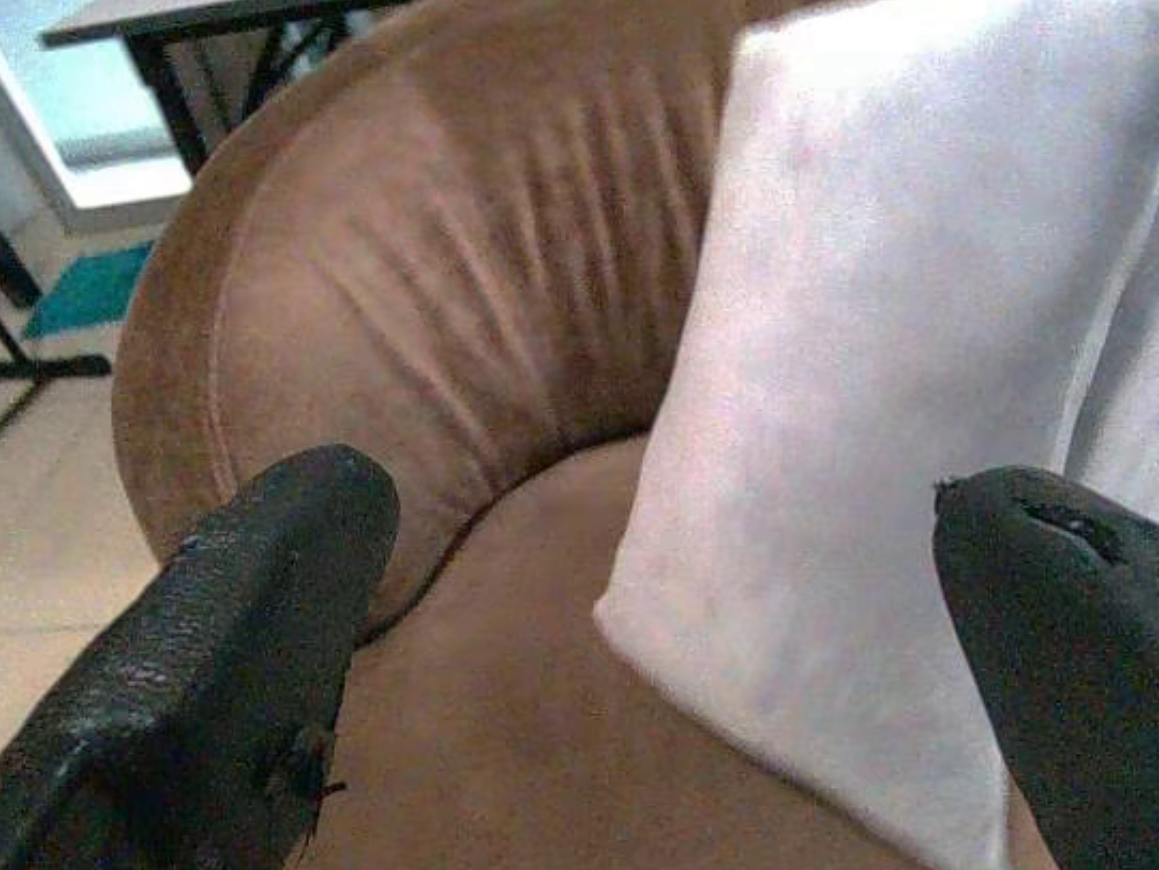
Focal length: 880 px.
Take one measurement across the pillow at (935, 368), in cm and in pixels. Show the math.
True size ≈ 20.1 cm
Endpoints: (692, 301), (1076, 407)
Size in the image = √((1076 - 692)² + (407 - 301)²) = 398 px
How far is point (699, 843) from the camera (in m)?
0.479
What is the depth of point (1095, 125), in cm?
36.4
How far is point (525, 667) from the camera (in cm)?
58.8
